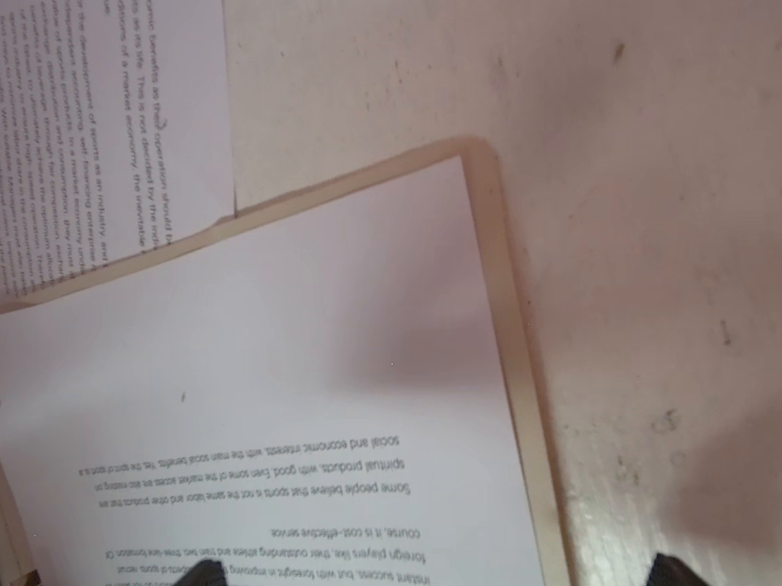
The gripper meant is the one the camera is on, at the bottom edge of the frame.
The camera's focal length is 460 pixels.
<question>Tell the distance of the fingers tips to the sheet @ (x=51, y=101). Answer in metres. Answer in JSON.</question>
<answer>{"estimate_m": 0.197}</answer>
